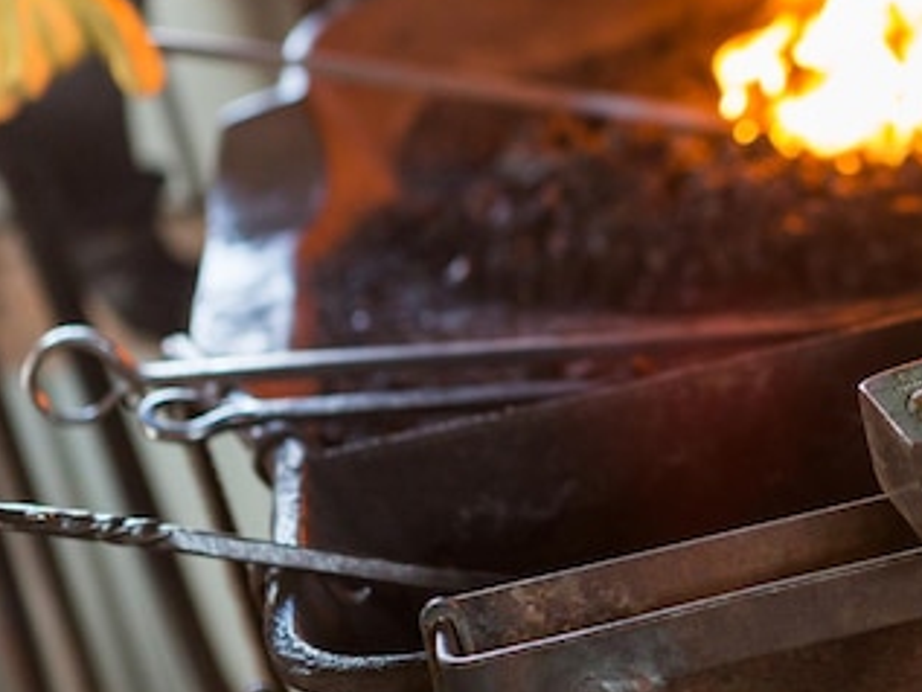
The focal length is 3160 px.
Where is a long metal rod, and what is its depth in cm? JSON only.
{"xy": [862, 574], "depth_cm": 147.2}
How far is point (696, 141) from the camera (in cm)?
228.0
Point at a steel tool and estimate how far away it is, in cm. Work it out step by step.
Location: (379, 361)
Edges: (24, 385), (868, 315)
Size in pixels = √((868 − 24)² + (385 − 315)²) = 847 px
True size ≈ 49.1 cm
Depth = focal length × true size ÷ size in pixels = 3160 × 49.1 ÷ 847 = 183.2 cm
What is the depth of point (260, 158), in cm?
227.2
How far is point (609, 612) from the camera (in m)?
1.506
